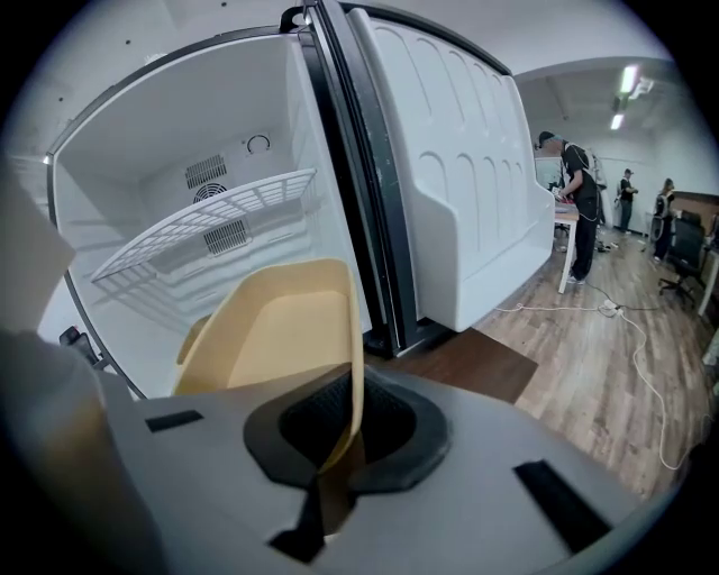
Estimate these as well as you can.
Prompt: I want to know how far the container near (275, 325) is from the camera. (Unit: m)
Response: 0.153 m

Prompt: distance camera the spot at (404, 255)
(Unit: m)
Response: 0.160 m

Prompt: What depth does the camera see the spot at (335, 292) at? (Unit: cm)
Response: 17.5 cm

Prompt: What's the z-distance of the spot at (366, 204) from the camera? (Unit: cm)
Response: 14.4 cm

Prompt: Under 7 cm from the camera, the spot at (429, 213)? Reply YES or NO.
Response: NO

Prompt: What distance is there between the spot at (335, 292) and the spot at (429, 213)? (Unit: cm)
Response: 11.7 cm

